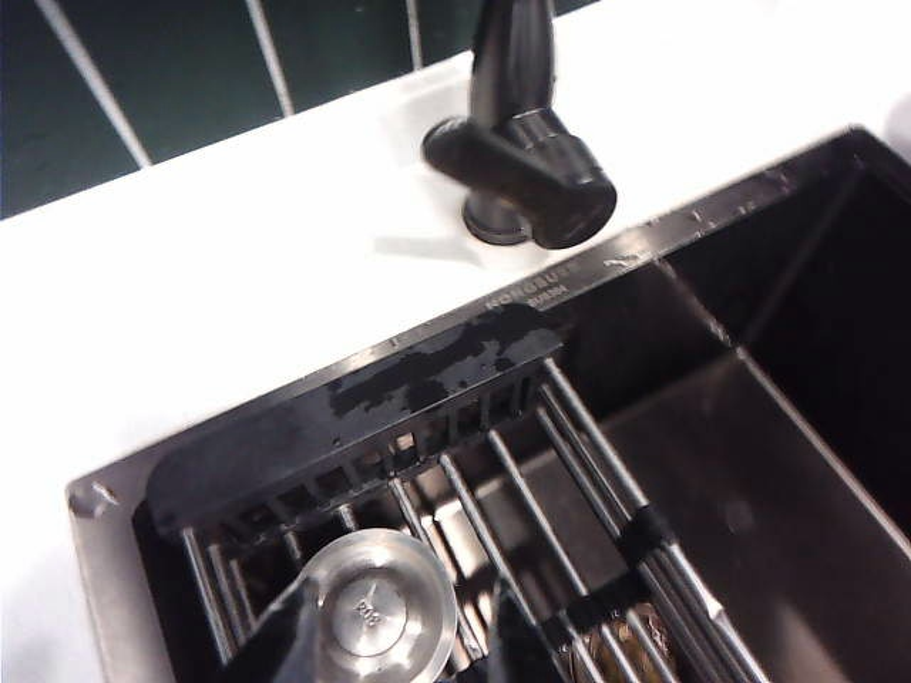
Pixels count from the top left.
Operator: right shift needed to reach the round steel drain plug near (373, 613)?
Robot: No
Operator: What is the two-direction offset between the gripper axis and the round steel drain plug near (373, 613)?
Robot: Left: 3.8 cm, then down: 19.1 cm
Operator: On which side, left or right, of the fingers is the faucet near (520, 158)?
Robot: Right
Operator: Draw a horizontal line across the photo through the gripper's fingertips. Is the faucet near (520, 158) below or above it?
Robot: Above
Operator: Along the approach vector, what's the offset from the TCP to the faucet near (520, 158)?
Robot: 18.4 cm
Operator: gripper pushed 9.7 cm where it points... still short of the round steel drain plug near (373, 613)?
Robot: Yes
